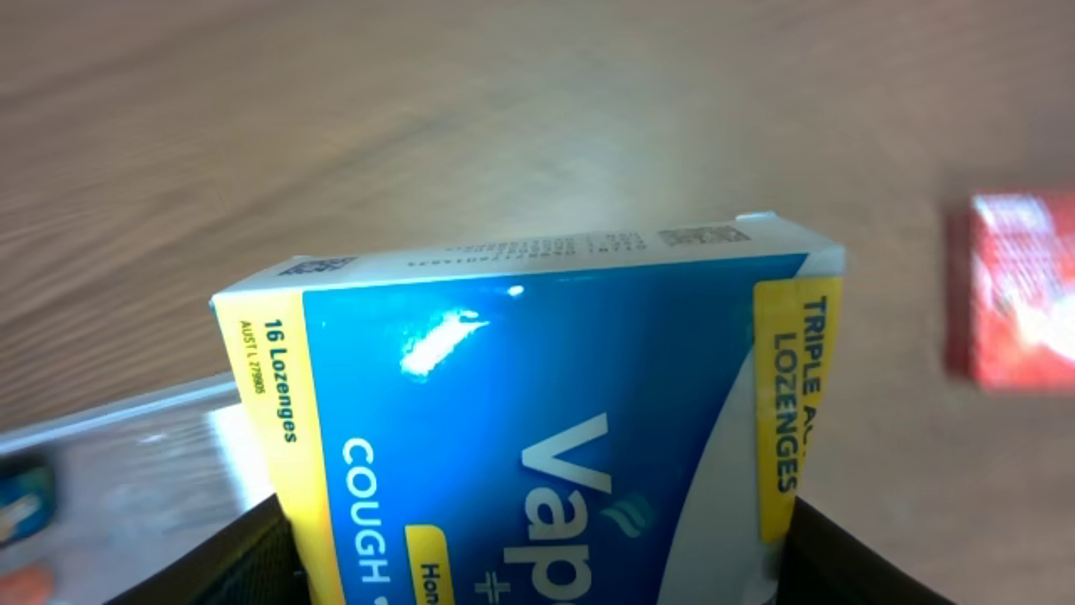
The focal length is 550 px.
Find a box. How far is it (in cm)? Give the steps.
Location: (531, 402)
Endpoints: (266, 455), (818, 403)
Size in pixels = sqrt((818 - 266)**2 + (455 - 403)**2) = 554 px
Actual size ~ 7.0 cm
Depth = focal length * actual size / size in pixels = 550 * 7.0 / 554 = 6.9 cm
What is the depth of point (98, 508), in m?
0.346
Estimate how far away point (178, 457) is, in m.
0.338
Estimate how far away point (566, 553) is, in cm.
7.1
